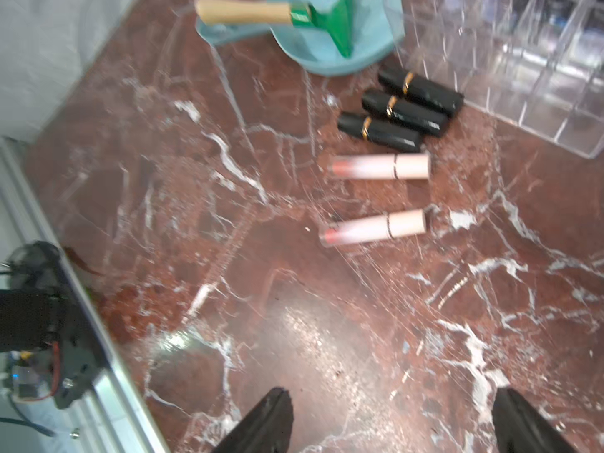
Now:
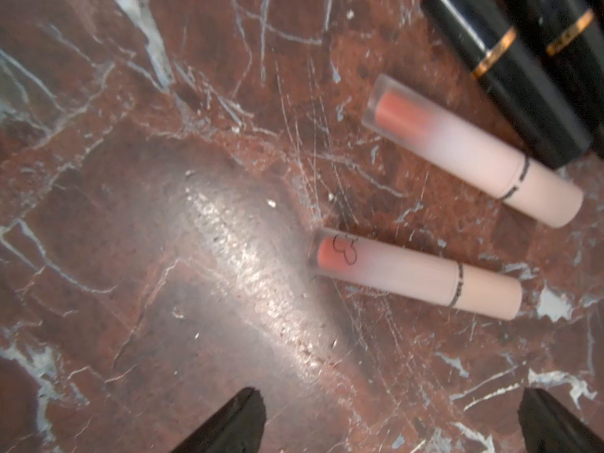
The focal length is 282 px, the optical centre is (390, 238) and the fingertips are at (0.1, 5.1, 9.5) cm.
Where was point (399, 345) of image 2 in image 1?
[383, 277]
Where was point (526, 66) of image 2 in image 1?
[378, 125]
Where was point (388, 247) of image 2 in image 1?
[354, 221]
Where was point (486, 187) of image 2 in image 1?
[385, 175]
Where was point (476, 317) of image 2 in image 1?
[419, 244]
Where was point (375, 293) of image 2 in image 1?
[361, 251]
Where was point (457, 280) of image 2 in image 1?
[386, 219]
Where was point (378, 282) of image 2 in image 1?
[352, 236]
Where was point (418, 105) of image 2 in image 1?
[346, 160]
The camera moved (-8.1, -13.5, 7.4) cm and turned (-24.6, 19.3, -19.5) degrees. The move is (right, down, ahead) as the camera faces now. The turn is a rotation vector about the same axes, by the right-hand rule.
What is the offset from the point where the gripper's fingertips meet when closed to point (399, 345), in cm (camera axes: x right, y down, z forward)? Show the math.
Same point in image 1: (383, 277)
Lens distortion: small
Without the rotation = (383, 277) rotated by (24.6, -19.3, 19.5) degrees = (289, 130)
Parallax in y = 130 − 345 = -215 px
Pixels from centre = 130 − 238 = -108 px
Depth = (focal length × move down − pixels from centre × move ahead) ÷ parallax = (282 × (-13.5) − (-108) × 7.4) ÷ (-215) = (-3807 − (-799.2)) ÷ (-215) = -3007.8 ÷ (-215) = 14.0 cm
Right of the camera ≈ 0.5 cm
Down from the camera ≈ 4.9 cm
From the fingertips = (right, down, depth) − fingertips = (0.5, 4.9, 14.0) − (0.1, 5.1, 9.5) = (0.4, -0.2, 4.5) cm
Between the fingers? no
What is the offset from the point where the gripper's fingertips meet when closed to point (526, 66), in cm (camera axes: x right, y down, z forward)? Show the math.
Same point in image 1: (378, 125)
Lens distortion: small
Without the rotation = (378, 125) rotated by (24.6, -19.3, 19.5) degrees = (339, -87)
Parallax in x = 339 − 526 = -187 px
Pixels from centre = 339 − 390 = -51 px
Depth = (focal length × move right − pixels from centre × move ahead) ÷ parallax = (282 × (-8.1) − (-51) × 7.4) ÷ (-187) = (-2284.2 − (-377.4)) ÷ (-187) = -1906.8 ÷ (-187) = 10.2 cm
Right of the camera ≈ 4.9 cm
Down from the camera ≈ -5.8 cm
From the fingertips = (right, down, depth) − fingertips = (4.9, -5.8, 10.2) − (0.1, 5.1, 9.5) = (4.8, -10.9, 0.7) cm
Between the fingers? no
